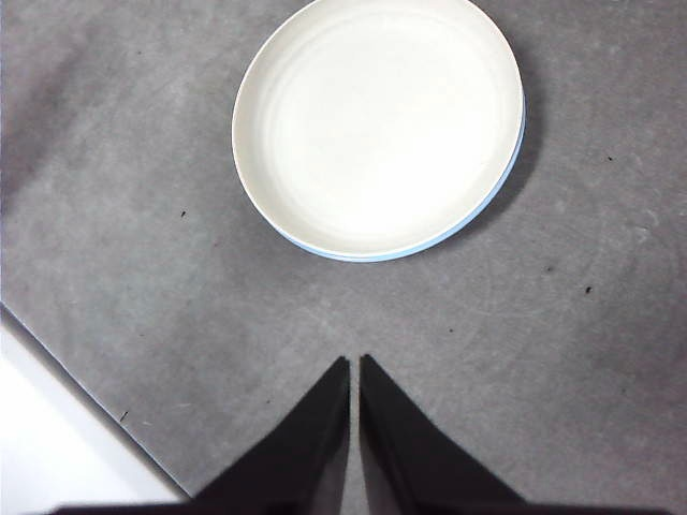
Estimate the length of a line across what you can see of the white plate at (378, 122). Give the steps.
Physical span ≈ 20.7 cm
Edge pixels: (232, 131), (523, 131)
Span in the image = 523 - 232 = 291 px
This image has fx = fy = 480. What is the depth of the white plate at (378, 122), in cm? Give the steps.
Distance = focal length × physical span / span in the image = 480 × 20.7 / 291 = 34.1 cm
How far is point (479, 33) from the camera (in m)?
0.333
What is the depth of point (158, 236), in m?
0.396
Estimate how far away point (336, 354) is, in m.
0.327
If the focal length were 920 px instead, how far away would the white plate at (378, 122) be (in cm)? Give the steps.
Distance = focal length × physical span / span in the image = 920 × 20.7 / 291 = 65.4 cm
